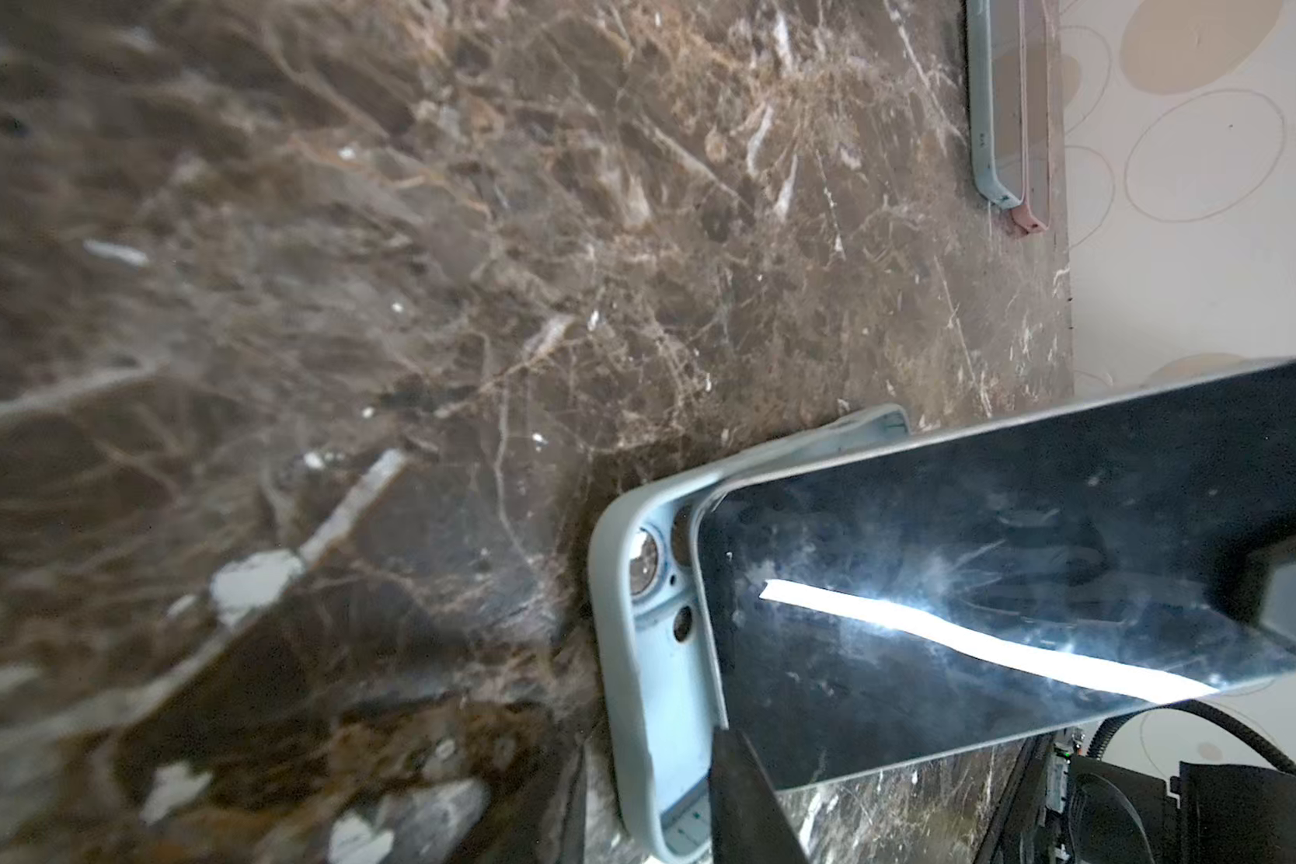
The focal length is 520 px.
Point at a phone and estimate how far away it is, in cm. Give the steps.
Pixel: (973, 587)
Edge pixels: (1001, 421), (1068, 724)
Size in pixels = sqrt((1068 - 1001)**2 + (724 - 421)**2) = 310 px
Physical size ~ 7.0 cm
Depth = focal length * physical size / size in pixels = 520 * 7.0 / 310 = 11.7 cm
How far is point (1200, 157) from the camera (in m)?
0.487
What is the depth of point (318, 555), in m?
0.072
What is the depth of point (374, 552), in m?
0.077
